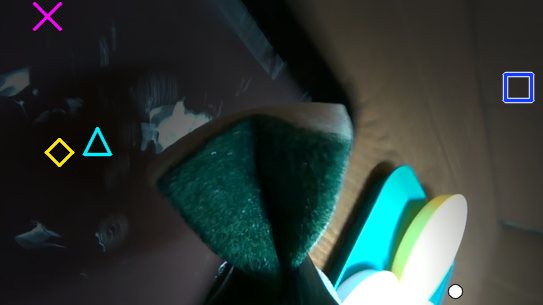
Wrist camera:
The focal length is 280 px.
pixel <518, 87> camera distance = 45.2 cm.
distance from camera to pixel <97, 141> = 12.0 cm.
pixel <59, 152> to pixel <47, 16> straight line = 5.2 cm.
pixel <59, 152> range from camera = 11.2 cm.
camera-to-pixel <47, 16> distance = 10.1 cm.
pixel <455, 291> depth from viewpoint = 71.0 cm.
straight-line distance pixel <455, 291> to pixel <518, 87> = 54.1 cm.
